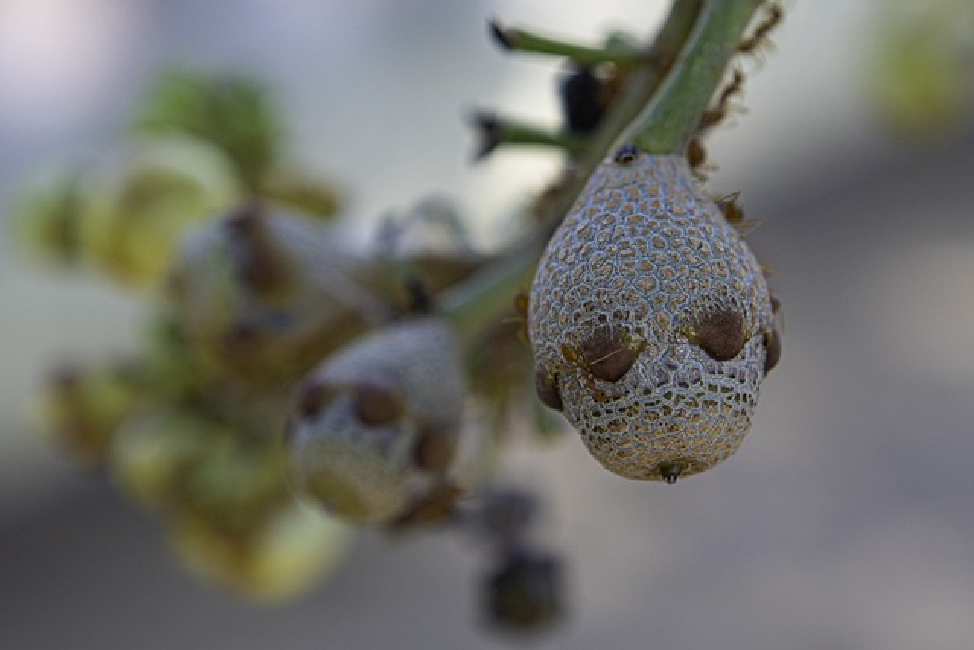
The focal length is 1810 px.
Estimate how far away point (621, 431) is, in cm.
17.7
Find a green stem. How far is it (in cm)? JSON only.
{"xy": [565, 47], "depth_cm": 21.0}
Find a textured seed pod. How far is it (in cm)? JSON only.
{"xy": [650, 320], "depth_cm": 17.5}
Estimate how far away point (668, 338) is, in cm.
17.5
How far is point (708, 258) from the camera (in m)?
0.18
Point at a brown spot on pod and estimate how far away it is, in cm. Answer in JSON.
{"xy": [611, 352], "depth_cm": 17.5}
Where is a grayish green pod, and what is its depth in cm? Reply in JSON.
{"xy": [378, 422], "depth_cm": 22.8}
